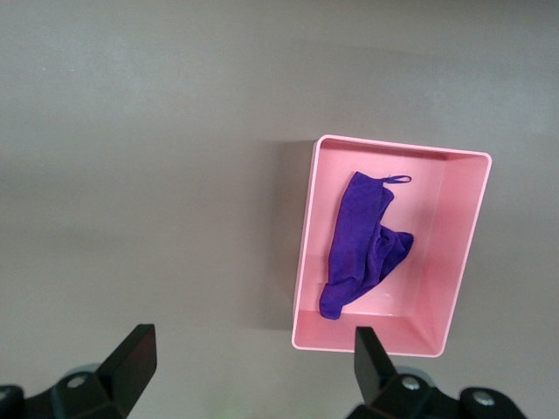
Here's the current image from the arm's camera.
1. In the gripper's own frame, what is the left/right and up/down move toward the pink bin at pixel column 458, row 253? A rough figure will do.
Move the gripper 28 cm right and 4 cm down.
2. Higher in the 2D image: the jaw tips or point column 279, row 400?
The jaw tips are higher in the 2D image.
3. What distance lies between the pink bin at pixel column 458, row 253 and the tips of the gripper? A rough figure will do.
Estimated at 43 cm.
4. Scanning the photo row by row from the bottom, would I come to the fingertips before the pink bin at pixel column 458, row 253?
Yes.
